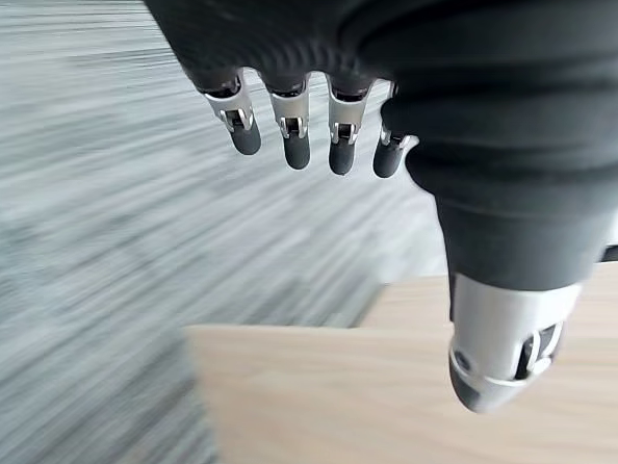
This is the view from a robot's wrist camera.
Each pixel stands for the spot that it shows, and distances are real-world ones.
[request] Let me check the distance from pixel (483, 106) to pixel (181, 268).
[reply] Approximately 71.4 centimetres
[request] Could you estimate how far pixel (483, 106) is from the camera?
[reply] Approximately 4.6 centimetres
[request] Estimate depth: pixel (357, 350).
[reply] Approximately 37.7 centimetres
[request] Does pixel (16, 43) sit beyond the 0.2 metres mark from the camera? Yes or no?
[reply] Yes
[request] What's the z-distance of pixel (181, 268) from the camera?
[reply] Approximately 69.1 centimetres
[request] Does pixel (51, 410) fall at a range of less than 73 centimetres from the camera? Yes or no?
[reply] Yes
